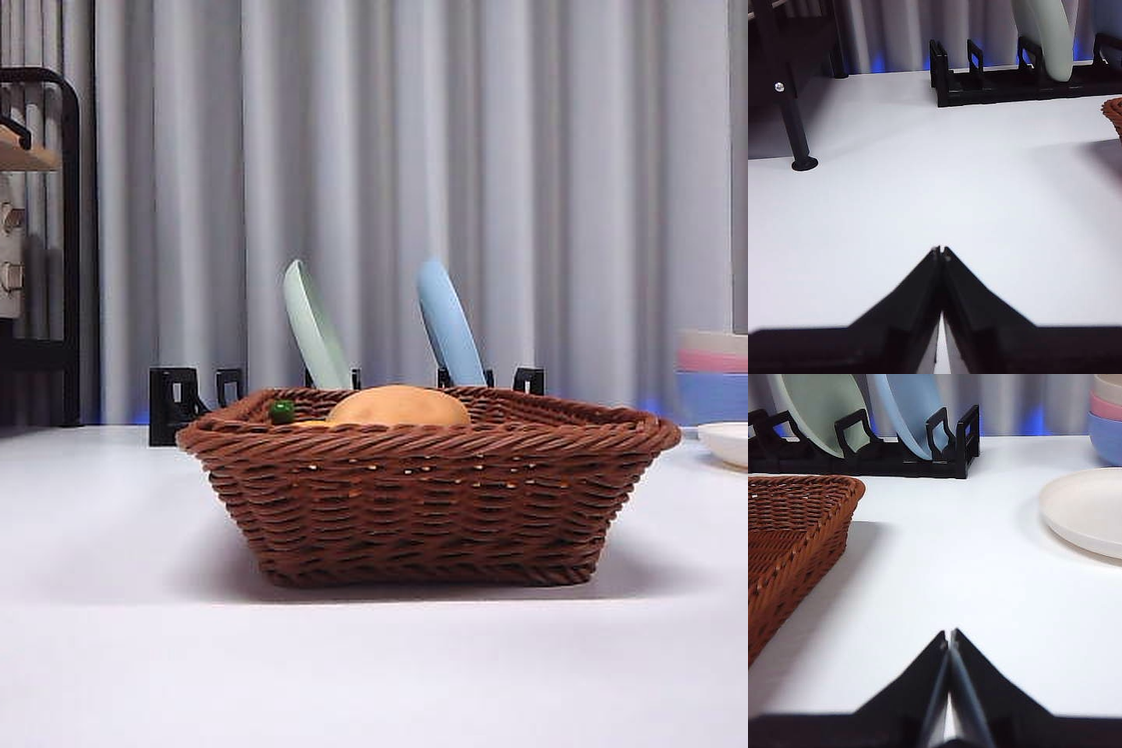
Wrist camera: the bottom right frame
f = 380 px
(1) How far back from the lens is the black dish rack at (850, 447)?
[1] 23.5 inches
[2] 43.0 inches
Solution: 1
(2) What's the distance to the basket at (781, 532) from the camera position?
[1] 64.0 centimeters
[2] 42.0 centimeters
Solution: 2
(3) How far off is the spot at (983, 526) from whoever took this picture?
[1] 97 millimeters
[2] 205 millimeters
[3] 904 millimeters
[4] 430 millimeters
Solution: 4
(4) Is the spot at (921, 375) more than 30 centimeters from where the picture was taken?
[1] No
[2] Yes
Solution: 2
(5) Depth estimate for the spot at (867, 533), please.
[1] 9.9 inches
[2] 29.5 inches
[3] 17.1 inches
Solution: 3
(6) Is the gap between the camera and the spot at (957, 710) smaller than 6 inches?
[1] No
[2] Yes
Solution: 2
